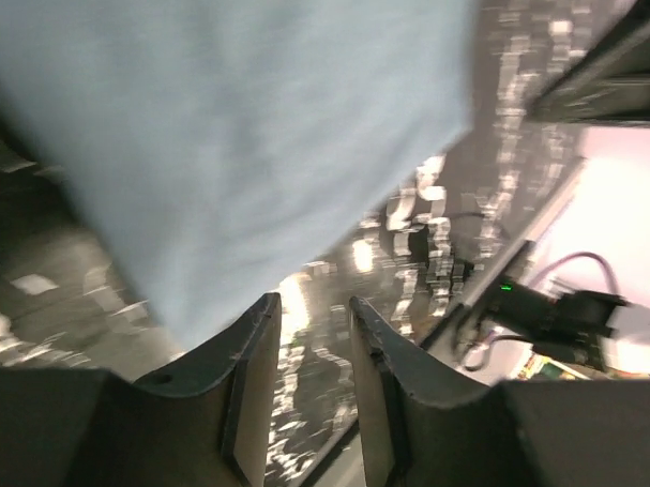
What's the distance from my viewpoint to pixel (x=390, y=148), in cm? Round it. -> Pixel (x=390, y=148) sits about 27 centimetres away.
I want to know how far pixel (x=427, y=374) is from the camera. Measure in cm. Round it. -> I'd say 8 centimetres.
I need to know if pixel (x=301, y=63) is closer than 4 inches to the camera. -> no
